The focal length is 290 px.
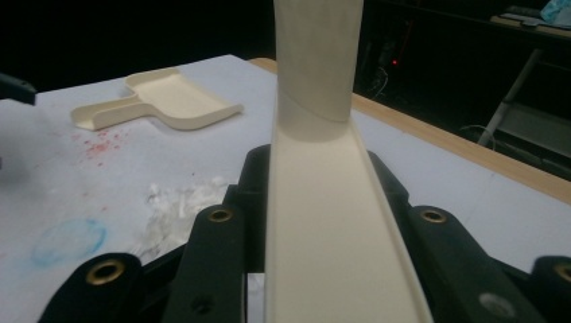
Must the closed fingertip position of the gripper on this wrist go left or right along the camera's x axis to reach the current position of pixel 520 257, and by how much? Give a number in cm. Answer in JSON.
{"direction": "right", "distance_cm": 19.7}

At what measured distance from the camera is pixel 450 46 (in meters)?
1.585

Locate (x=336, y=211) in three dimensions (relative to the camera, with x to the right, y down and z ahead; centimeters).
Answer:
(1.3, 1.3, 7.5)

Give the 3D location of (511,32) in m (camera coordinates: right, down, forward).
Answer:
(0.676, -0.384, 0.869)

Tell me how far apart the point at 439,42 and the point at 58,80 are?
1.762 meters

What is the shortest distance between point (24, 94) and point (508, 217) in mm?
481

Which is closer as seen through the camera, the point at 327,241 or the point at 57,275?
the point at 327,241

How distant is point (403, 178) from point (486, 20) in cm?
92.9

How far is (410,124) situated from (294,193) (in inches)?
17.12

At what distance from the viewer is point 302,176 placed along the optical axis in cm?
8.5

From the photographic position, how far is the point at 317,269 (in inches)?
2.50

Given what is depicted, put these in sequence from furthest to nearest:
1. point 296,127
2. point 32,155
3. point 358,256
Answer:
point 32,155, point 296,127, point 358,256

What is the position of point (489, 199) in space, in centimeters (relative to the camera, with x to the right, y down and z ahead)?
(22.0, 4.2, 31.3)

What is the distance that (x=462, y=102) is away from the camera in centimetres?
156.7

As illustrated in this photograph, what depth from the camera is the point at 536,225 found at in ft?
0.945

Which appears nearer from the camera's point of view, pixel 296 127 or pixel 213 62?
pixel 296 127

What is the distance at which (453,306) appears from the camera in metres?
0.050

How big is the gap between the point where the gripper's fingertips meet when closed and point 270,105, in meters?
0.348

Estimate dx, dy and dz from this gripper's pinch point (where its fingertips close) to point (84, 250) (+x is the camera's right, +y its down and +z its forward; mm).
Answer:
(-162, 62, 109)

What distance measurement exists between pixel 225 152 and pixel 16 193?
193 mm

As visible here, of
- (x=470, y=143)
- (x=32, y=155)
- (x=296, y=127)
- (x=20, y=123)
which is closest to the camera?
(x=296, y=127)

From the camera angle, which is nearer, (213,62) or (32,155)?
(32,155)

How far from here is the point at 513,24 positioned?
0.909 meters

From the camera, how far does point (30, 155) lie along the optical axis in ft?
0.997

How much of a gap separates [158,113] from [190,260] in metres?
0.357

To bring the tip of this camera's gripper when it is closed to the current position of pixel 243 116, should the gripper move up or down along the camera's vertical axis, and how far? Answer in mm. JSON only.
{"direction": "up", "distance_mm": 69}

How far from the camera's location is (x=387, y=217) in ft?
0.243
